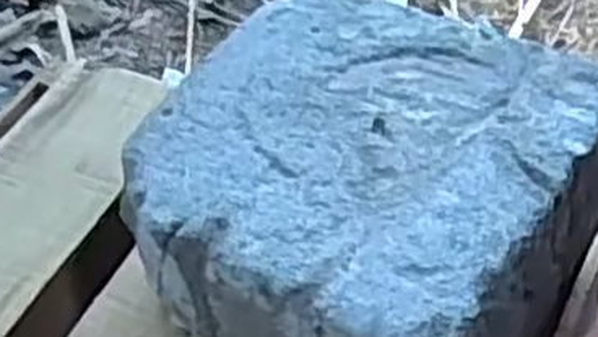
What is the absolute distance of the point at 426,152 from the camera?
0.482 metres

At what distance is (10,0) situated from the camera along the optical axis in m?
1.330

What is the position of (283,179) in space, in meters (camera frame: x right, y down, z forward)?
(-0.007, 0.005, 0.480)

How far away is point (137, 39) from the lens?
127.4 centimetres

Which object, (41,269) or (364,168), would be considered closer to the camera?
(364,168)

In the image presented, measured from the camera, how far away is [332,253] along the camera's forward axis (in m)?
0.448

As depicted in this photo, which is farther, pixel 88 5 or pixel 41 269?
pixel 88 5

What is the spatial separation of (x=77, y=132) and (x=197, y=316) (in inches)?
7.97

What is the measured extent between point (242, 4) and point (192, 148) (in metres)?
0.846

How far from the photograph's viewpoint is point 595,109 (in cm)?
49.5

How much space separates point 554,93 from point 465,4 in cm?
82.8

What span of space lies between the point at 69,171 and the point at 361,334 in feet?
0.889

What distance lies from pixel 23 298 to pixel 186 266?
13.3cm

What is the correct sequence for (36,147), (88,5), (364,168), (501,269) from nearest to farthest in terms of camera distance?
(501,269), (364,168), (36,147), (88,5)

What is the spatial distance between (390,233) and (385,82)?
98mm

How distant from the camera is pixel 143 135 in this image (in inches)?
20.06

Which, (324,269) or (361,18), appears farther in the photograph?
(361,18)

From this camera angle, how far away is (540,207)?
455 millimetres

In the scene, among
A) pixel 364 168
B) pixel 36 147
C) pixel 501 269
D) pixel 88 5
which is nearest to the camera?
pixel 501 269

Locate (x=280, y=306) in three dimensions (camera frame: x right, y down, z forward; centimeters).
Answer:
(-0.8, 5.7, 44.6)

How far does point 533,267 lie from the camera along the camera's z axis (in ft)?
1.626

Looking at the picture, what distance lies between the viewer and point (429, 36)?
0.540m

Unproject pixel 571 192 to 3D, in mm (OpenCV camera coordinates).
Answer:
(118, 11, 478)
